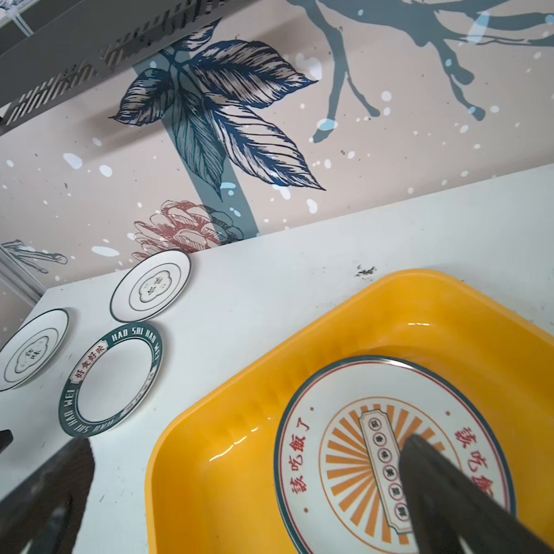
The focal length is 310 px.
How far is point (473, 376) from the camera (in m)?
0.302
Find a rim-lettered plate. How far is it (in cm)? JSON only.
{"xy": [370, 400], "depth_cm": 30.3}
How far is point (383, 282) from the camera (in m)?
0.334
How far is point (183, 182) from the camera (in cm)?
58.3
